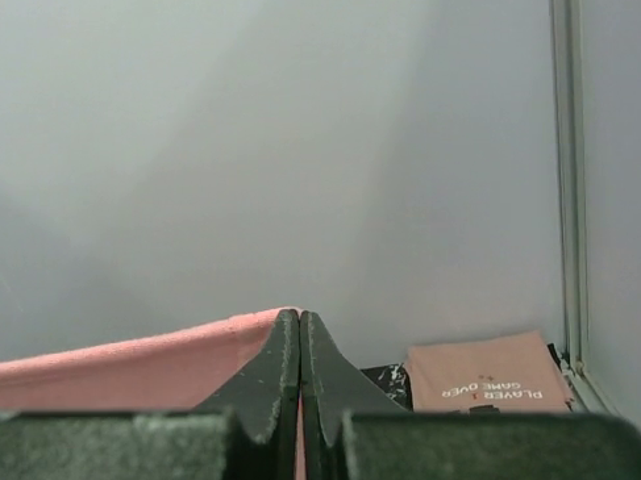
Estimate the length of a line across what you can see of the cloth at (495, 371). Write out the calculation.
Actual size ≈ 22.5 cm
Opposite edges: (408, 373), (558, 371)
Size in the image = √((558 - 408)² + (373 - 371)²) = 150 px
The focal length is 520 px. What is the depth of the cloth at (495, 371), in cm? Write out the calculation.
Distance from the camera = focal length × actual size / size in the image = 520 × 22.5 / 150 = 78.0 cm
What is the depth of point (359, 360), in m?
0.94
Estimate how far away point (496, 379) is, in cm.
77.9
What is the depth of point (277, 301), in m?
0.90
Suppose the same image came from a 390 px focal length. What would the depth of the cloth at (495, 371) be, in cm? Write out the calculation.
Distance from the camera = focal length × actual size / size in the image = 390 × 22.5 / 150 = 58.5 cm
